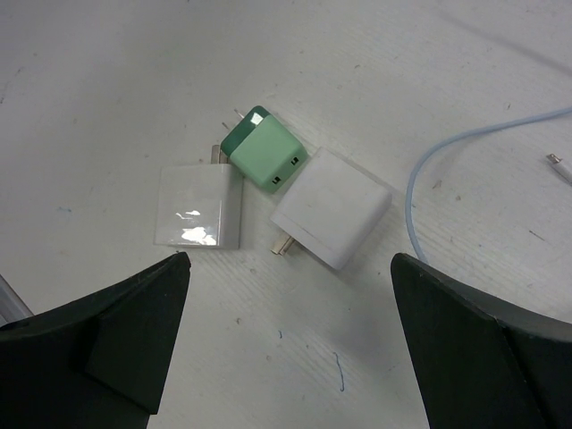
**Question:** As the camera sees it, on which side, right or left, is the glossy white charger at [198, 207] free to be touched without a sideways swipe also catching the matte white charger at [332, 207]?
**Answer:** left

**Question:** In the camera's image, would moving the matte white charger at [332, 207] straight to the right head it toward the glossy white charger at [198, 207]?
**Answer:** no

